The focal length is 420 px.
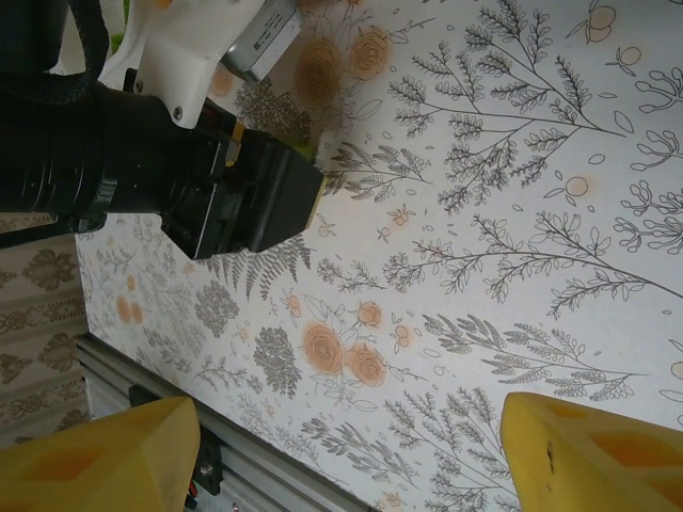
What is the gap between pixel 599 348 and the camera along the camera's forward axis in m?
0.193

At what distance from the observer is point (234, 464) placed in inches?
16.94

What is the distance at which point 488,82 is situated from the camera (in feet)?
0.671

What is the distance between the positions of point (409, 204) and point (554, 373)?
118 millimetres

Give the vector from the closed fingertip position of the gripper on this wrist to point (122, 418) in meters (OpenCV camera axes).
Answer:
(-0.044, -0.004, -0.014)

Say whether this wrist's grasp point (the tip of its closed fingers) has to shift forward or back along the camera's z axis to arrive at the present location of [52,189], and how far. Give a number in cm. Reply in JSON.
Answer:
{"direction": "forward", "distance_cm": 6.4}

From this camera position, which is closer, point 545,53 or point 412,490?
point 545,53

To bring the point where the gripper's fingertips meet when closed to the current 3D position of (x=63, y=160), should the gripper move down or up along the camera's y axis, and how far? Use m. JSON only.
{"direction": "up", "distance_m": 0.071}

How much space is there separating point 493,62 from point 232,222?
0.493 feet

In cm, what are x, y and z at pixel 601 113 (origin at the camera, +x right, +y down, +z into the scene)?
(11.0, -6.1, 17.7)

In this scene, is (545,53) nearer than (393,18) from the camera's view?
Yes

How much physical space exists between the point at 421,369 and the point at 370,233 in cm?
9.1

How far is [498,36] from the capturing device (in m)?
0.197

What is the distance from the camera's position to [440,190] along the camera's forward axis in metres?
0.231

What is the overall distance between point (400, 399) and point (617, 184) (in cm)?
17.8

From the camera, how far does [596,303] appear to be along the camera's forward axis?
191mm

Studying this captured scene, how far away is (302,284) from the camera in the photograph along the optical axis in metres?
0.316

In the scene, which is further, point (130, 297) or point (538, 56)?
point (130, 297)

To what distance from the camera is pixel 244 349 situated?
1.250 ft

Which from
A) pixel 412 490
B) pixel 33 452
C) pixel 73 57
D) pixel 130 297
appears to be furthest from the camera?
pixel 130 297

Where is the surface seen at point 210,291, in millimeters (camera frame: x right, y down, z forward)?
(-129, 35, 401)

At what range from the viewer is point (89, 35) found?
0.144 m

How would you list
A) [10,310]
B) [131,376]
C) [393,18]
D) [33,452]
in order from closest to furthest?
[33,452], [393,18], [131,376], [10,310]

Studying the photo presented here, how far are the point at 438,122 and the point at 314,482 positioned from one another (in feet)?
0.979

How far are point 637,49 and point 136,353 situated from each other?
586 millimetres

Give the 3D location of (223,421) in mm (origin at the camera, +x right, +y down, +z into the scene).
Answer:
(-125, 172, 429)

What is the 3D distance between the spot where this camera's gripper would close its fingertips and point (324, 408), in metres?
0.246
